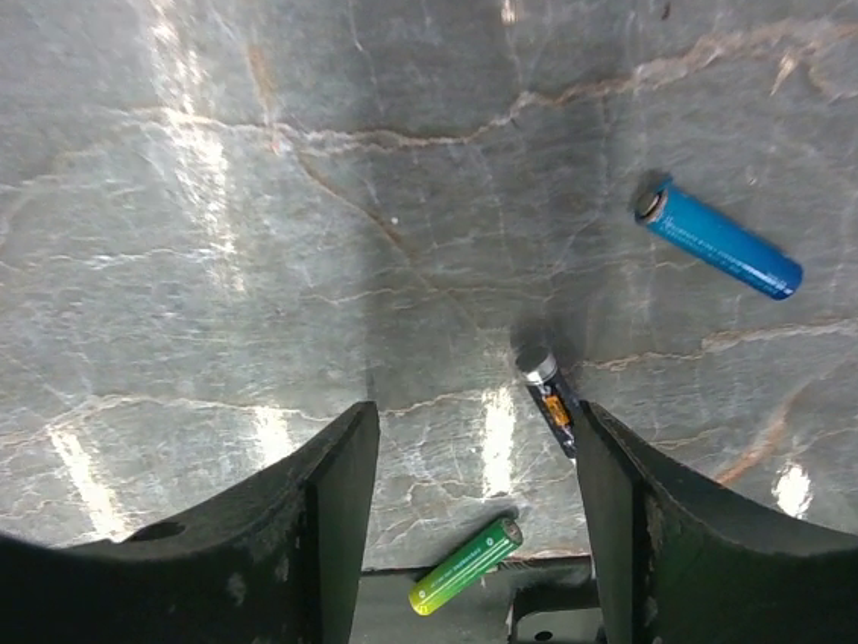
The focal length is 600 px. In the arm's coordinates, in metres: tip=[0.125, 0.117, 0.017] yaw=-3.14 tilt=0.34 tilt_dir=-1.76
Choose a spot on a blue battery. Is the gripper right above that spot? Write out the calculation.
Blue battery: pixel (665, 210)
Where the gripper would land: (472, 394)
Offset right in the picture: about 0.041 m
Offset up in the picture: about 0.053 m
Picture right, in the arm's axes = (cos(yaw), sin(yaw)) = (cos(-3.14), sin(-3.14)) = (-1.000, -0.002)
Picture up, in the arm's axes = (-sin(yaw), cos(yaw)) = (0.002, -1.000)
Move = offset right * picture right + offset up * picture up = 0.041 * (-1.000, -0.002) + 0.053 * (0.002, -1.000) = (-0.041, -0.053) m
New position = tip + move = (0.125, 0.117) + (-0.041, -0.053) = (0.084, 0.064) m
Length of the move = sqrt((-0.041)^2 + (-0.053)^2) = 0.067 m
Lined up (within 0.02 m)? 0.067 >= 0.02, so no
